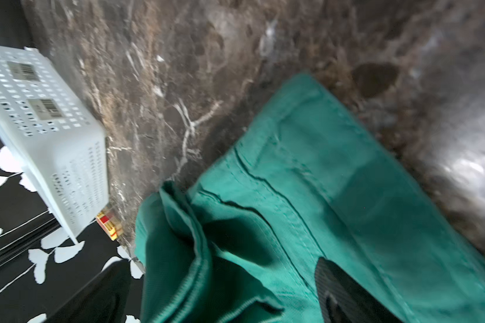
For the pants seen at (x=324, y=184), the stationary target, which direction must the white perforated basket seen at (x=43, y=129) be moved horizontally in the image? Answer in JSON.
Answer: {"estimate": "right"}
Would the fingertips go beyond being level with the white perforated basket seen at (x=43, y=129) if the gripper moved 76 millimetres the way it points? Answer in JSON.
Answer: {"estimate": false}
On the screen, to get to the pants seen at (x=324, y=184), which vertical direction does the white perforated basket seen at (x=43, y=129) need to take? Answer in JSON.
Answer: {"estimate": "down"}
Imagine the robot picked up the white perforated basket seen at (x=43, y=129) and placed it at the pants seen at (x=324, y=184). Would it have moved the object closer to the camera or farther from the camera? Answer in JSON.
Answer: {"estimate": "closer"}
